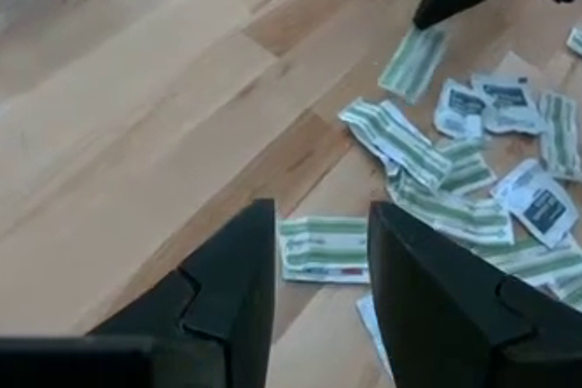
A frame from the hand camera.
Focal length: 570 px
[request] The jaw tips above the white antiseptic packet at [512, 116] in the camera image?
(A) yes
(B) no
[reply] (B)
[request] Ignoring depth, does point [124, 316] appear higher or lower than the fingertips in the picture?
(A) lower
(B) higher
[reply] (A)
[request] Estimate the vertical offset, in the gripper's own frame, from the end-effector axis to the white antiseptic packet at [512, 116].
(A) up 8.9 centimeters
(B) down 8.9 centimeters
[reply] (B)
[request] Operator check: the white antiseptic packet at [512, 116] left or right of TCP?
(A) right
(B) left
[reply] (A)
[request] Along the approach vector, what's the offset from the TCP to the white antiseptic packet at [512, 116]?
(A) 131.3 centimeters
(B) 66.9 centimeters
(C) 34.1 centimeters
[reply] (C)
